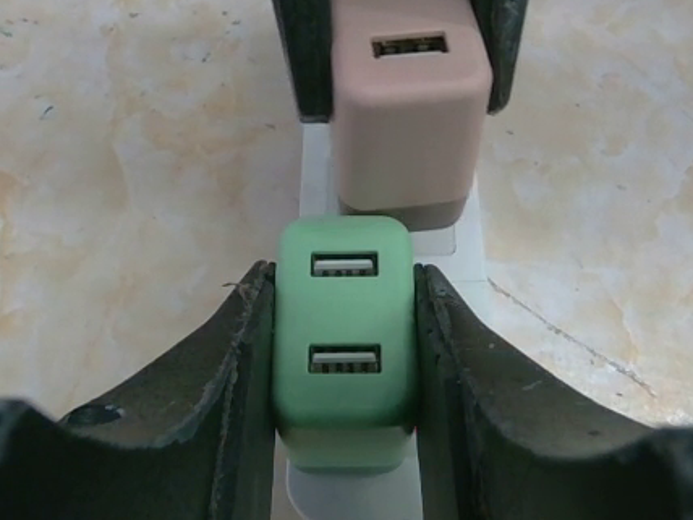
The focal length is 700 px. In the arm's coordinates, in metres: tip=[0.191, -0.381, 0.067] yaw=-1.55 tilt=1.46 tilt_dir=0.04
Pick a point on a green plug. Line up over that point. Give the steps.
Green plug: pixel (344, 379)
Spot straight below the gripper: (348, 283)
Offset right in the picture: about 0.001 m
Offset up in the picture: about -0.028 m
Picture right, in the arm's axes = (cos(yaw), sin(yaw)) = (cos(-1.55), sin(-1.55)) = (0.021, -1.000)
Picture up, in the arm's axes = (-sin(yaw), cos(yaw)) = (1.000, 0.021)
Move = offset right * picture right + offset up * picture up = 0.001 * (0.021, -1.000) + (-0.028) * (1.000, 0.021) = (-0.028, -0.002) m
New position = tip + move = (0.191, -0.381) + (-0.028, -0.002) = (0.163, -0.383) m
Length of the move = sqrt((-0.028)^2 + (-0.002)^2) = 0.028 m
Lined up to begin with (within 0.02 m)? 0.028 >= 0.02, so no
